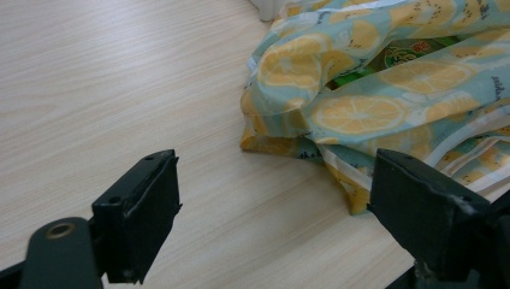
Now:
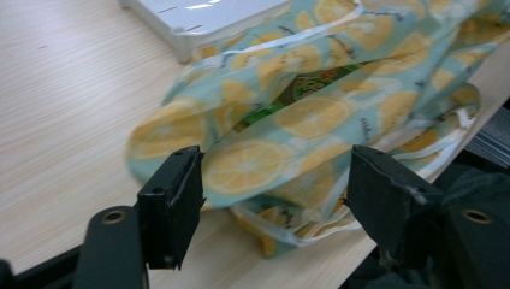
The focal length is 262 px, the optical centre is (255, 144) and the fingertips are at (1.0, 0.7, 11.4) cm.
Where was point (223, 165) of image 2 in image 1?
[331, 113]
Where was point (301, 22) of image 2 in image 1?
out of view
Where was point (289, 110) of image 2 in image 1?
[392, 71]
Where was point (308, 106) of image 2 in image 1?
[415, 68]
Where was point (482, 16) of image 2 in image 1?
out of view
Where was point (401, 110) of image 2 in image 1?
out of view
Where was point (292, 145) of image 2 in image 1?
[408, 98]
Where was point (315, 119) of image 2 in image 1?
[428, 79]
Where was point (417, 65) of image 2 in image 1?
out of view
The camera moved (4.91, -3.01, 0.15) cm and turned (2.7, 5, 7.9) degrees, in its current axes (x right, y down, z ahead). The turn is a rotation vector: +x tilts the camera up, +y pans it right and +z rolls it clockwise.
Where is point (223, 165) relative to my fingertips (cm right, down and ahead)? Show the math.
Match in image 1: (331, 113)
Lens distortion: small
With the camera's turn undone = (331, 113) rotated by (-2.7, -5, -7.9) degrees = (303, 118)
Shift in x = 303 - 223 = 80 px
Pixels from centre = 303 - 255 = 48 px
Depth = (focal length × move right - pixels from centre × move ahead) / shift = (262 × 4.91 - 48 × 0.15) / 80 = (1286.42 - 7.2) / 80 = 1279.22 / 80 = 16.0 cm
Right of the camera = (x - centre x) × depth / focal length = (223 - 255) × 16.0 / 262 = -2.0 cm
Down from the camera = (y - centre y) × depth / focal length = (165 - 144) × 16.0 / 262 = 1.3 cm
From the fingertips = (right, down, depth) - fingertips = (-2.0, 1.3, 16.0) - (1.0, 0.7, 11.4) = (-3.0, 0.6, 4.6) cm
Would closing now pinch that exact spot? no
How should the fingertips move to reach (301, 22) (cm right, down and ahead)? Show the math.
Match in image 1: out of view, so can't triangulate
Estimated depth ≈ 27.1 cm
Right of the camera = (x - centre x) × depth / focal length = (301 - 255) × 27.1 / 262 = 4.8 cm
Down from the camera = (y - centre y) × depth / focal length = (22 - 144) × 27.1 / 262 = -12.6 cm
From the fingertips = (right, down, depth) - fingertips = (4.8, -12.6, 27.1) - (1.0, 0.7, 11.4) = (3.8, -13.3, 15.7) cm
Would closing now pinch that exact spot? no
